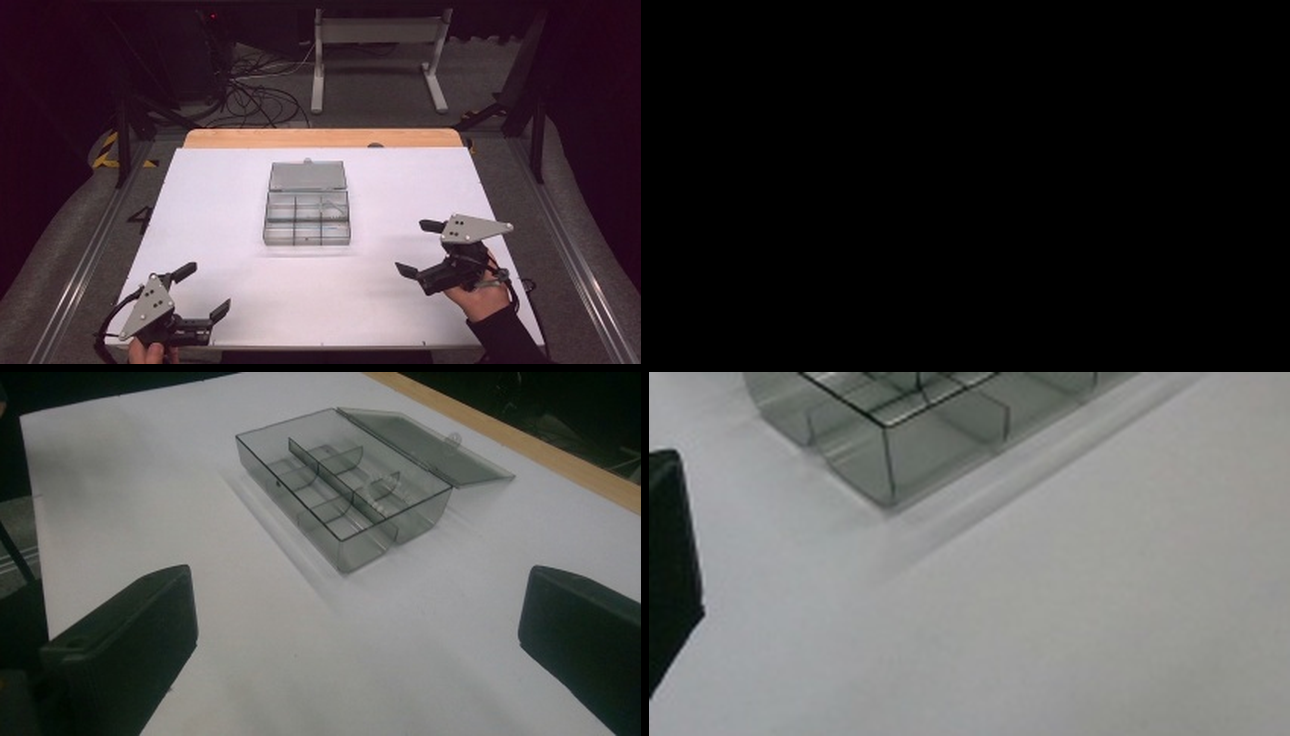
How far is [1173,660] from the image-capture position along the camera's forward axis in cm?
22.0

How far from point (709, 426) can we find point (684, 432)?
0.48 inches

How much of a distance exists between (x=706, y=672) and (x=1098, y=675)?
12.7 cm

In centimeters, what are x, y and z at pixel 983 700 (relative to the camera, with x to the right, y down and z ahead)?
(0.4, 4.5, 21.2)

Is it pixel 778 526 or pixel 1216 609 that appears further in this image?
pixel 778 526

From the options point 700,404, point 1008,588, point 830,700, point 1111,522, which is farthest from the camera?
point 700,404

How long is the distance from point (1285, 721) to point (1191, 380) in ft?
0.663

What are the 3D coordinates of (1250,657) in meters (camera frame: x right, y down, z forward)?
(0.090, 0.033, 0.219)

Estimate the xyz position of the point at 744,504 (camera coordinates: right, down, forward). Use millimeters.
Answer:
(-96, -21, 287)

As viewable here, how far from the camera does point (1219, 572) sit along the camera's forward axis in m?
0.246

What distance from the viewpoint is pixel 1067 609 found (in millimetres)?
237

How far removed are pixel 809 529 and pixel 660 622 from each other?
198 millimetres

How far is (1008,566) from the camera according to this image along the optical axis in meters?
0.253

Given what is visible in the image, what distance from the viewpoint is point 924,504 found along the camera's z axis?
281mm

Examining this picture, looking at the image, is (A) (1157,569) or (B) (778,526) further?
(B) (778,526)

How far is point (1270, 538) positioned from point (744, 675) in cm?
19.7

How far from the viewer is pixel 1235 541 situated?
25.8 cm

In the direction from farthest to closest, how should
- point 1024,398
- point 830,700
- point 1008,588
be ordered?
point 1024,398
point 1008,588
point 830,700

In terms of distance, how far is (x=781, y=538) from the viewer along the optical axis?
270 millimetres

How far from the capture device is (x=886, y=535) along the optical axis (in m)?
0.269

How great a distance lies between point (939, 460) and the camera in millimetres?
276

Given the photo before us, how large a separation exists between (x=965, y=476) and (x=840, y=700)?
119 millimetres
